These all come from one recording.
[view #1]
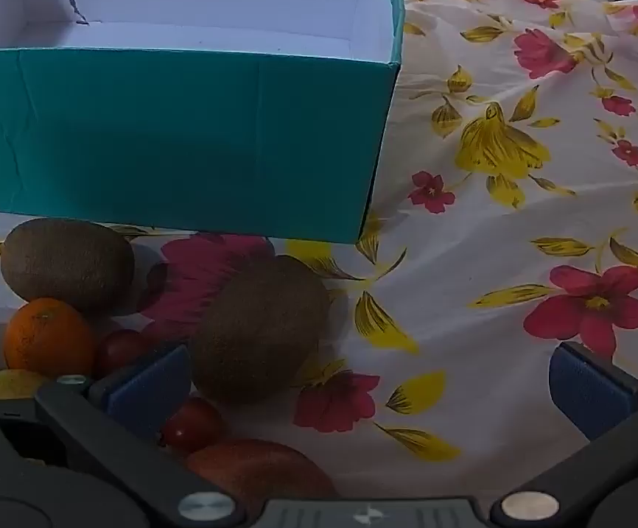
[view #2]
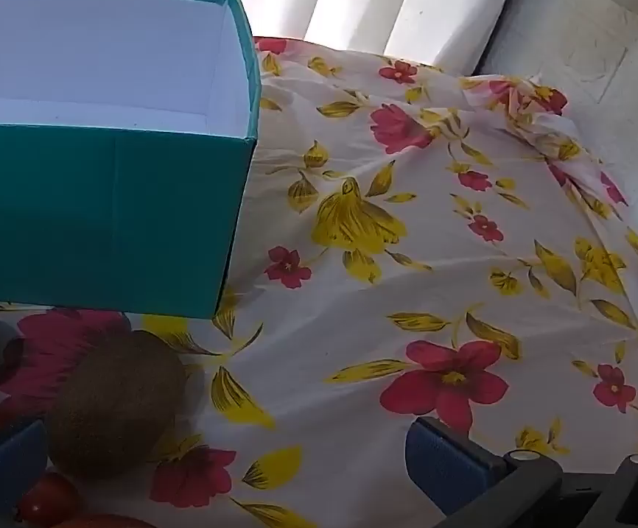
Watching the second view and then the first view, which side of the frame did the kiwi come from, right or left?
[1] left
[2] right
1
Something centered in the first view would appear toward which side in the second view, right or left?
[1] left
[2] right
1
